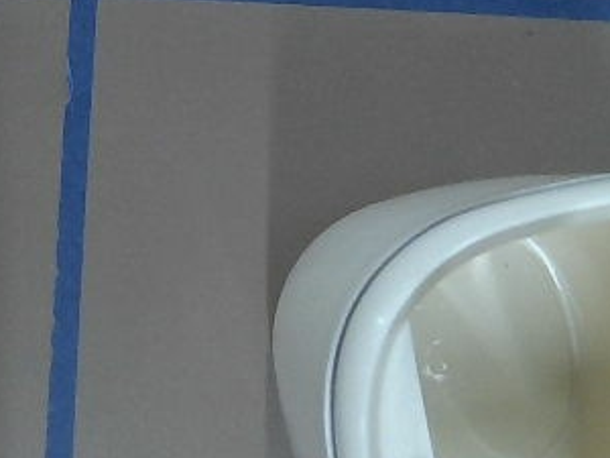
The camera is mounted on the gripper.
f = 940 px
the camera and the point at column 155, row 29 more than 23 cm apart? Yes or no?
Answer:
yes
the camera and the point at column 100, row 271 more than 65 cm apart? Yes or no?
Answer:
no
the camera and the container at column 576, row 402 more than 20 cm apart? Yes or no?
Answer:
yes
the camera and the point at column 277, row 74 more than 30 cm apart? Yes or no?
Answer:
yes
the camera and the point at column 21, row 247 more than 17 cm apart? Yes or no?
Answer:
yes
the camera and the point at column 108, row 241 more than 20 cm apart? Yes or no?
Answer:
yes
